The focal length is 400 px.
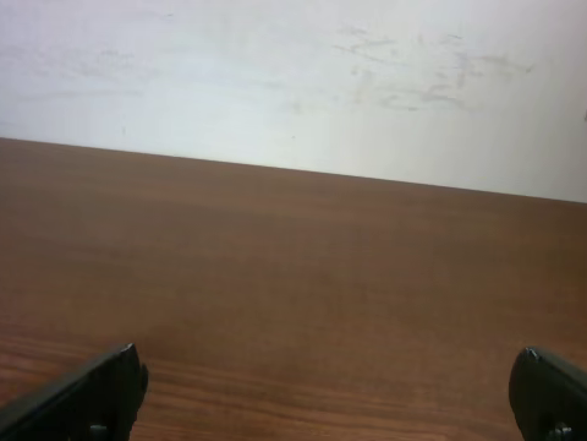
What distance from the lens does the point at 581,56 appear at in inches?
19.57

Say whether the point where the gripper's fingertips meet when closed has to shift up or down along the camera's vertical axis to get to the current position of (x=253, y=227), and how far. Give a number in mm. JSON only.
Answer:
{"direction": "up", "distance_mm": 27}

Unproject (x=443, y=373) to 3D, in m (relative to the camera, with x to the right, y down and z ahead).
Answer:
(0.117, 0.119, 0.301)

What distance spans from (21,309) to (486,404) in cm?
37.8

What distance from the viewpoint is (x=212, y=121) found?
61.7cm

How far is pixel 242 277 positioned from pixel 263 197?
17.3 cm

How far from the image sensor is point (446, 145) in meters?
0.582

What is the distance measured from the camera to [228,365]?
0.302 meters

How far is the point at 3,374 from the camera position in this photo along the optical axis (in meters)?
0.293

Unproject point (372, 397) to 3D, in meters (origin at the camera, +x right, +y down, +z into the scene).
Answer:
(0.057, 0.127, 0.281)

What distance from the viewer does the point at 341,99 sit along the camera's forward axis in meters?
0.573

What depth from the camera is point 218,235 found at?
1.505ft

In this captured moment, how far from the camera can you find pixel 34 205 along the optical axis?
49.9cm

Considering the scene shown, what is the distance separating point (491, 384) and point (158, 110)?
22.28 inches

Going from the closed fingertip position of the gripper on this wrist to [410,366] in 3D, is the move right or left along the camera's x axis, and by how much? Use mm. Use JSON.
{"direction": "right", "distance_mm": 85}

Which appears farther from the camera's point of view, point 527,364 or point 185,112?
point 185,112

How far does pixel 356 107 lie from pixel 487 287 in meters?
0.315

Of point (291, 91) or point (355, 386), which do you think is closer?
point (355, 386)

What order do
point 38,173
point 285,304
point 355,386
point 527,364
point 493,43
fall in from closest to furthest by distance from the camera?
1. point 527,364
2. point 355,386
3. point 285,304
4. point 493,43
5. point 38,173

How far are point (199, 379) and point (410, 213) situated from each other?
350mm

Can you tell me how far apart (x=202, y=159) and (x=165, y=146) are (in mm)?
62

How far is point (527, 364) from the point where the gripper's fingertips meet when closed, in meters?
0.046

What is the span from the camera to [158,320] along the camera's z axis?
0.341m

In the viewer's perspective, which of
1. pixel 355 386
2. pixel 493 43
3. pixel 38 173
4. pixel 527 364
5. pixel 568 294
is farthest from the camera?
pixel 38 173

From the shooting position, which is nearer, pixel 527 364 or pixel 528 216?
pixel 527 364

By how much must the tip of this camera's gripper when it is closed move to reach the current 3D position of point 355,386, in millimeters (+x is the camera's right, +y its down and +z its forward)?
(38, 88, 195)

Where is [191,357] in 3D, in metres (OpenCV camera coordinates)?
(-0.077, 0.104, 0.309)
